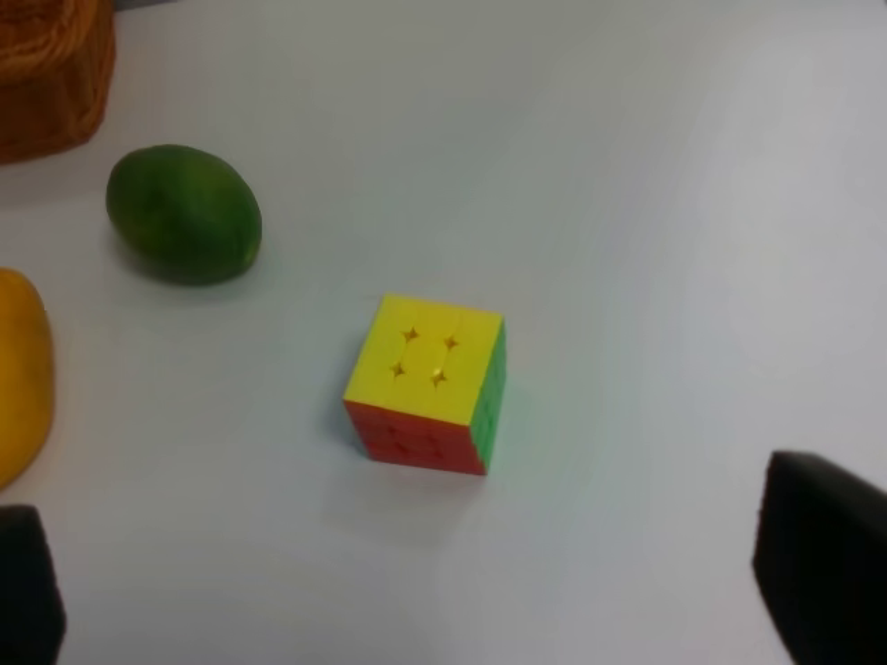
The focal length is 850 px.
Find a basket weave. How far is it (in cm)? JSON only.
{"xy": [57, 42], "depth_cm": 44.0}
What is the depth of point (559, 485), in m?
0.364
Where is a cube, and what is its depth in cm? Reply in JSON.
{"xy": [423, 394], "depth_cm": 33.1}
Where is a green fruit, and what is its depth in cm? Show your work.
Location: (180, 204)
Endpoints: (108, 214), (259, 214)
Span in the image = 259 - 108 = 151 px
Actual span ≈ 7.0 cm
Depth = focal length × actual span / span in the image = 850 × 7.0 / 151 = 39.4 cm
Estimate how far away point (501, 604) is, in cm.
34.0
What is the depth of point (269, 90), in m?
0.504
